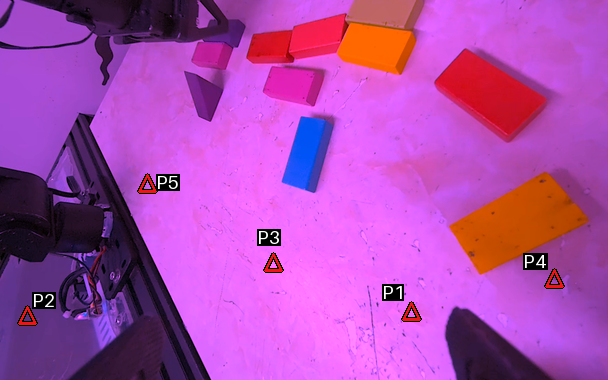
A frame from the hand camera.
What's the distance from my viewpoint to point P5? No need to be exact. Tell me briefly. I'd say 425 millimetres.
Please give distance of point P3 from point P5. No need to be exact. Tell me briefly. About 253 millimetres apart.
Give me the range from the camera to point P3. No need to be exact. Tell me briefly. 282 millimetres or so.
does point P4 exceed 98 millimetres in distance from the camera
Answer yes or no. Yes
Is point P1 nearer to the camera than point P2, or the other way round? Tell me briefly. I'd say point P1.
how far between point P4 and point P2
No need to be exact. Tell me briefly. Roughly 767 millimetres.
